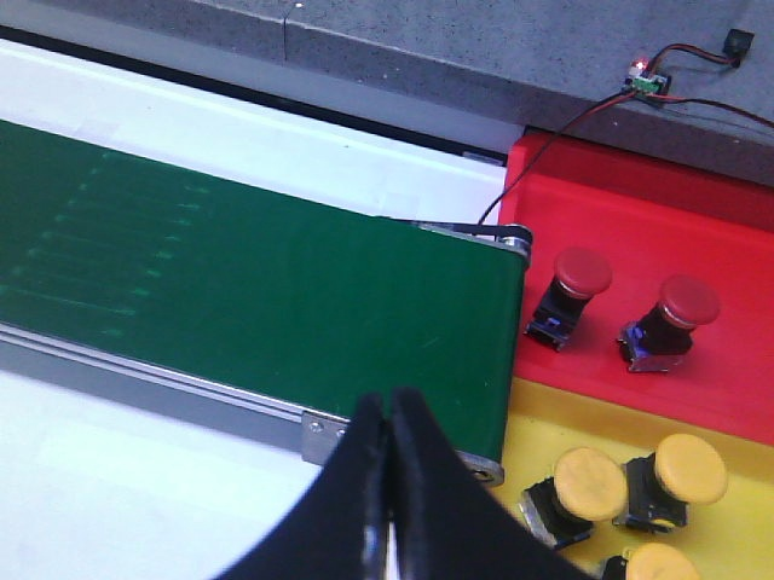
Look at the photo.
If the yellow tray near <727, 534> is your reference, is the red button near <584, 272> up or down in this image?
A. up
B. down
A
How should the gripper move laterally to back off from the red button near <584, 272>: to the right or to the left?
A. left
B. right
A
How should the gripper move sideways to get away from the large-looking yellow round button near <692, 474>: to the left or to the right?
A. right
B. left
B
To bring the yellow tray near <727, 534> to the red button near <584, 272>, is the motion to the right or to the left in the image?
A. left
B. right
A
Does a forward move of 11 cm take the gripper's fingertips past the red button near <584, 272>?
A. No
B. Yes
A
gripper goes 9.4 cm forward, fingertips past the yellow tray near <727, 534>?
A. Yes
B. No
B
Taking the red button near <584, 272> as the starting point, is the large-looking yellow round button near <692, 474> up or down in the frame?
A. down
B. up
A
